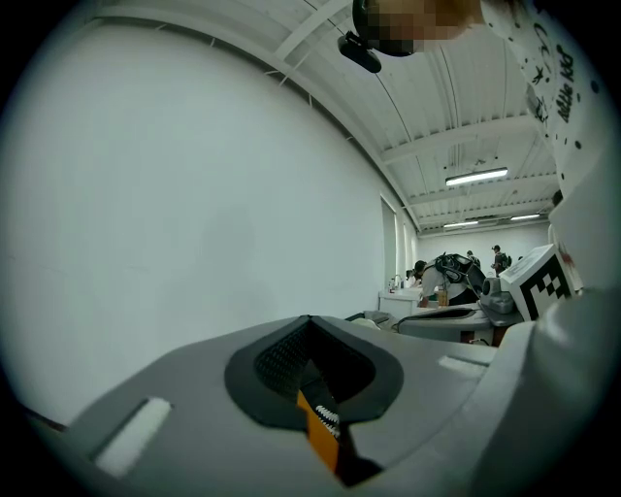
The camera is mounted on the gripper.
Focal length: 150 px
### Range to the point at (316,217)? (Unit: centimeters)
104.6 cm

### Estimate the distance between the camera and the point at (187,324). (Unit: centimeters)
45.4 cm

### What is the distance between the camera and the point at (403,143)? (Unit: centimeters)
159.3 cm

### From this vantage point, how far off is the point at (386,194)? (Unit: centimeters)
243.6 cm

